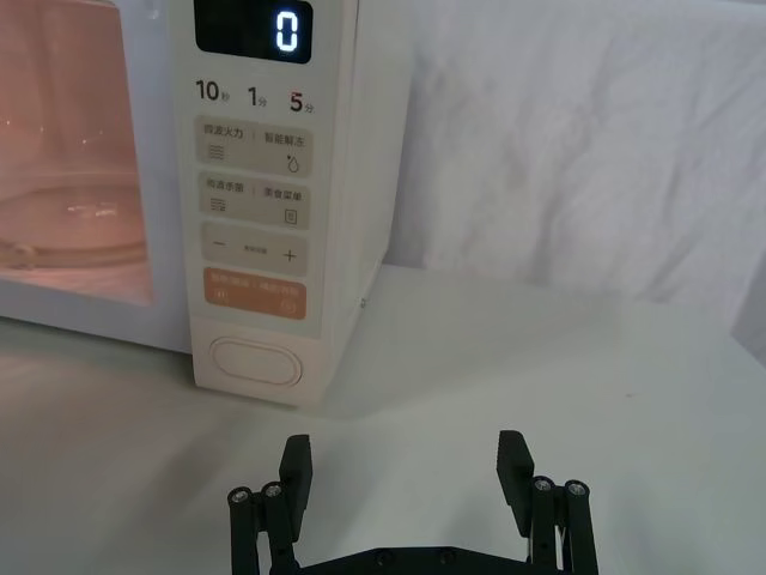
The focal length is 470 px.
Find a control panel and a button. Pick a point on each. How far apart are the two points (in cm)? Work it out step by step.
Control panel: at (257, 191), depth ≈ 23.2 cm
Button: at (254, 361), depth ≈ 27.9 cm
Difference across the image ≈ 9.2 cm
Depth difference = 27.9 − 23.2 = 4.7 cm
Straight-line distance = √(difference across the image² + depth difference²) = √(9.2² + 4.7²) = 10.3 cm
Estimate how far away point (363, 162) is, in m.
0.275
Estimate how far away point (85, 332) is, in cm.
33.2
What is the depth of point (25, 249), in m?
0.349
